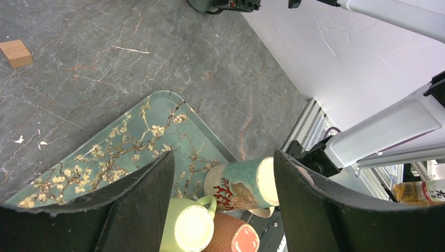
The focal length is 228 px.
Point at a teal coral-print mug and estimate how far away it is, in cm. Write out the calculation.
Pixel: (246, 184)
Opposite edges: (237, 162), (243, 210)
Apparent span = sqrt((243 - 237)^2 + (210 - 162)^2) = 48 px
True span ≈ 7.9 cm
Distance = focal length * true span / apparent span = 228 * 7.9 / 48 = 37.5 cm
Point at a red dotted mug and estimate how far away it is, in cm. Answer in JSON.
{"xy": [235, 236], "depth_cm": 32.0}
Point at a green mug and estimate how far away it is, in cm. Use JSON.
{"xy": [191, 226], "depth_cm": 29.0}
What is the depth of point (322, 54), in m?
0.65
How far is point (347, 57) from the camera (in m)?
0.62
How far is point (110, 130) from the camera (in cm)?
36.0
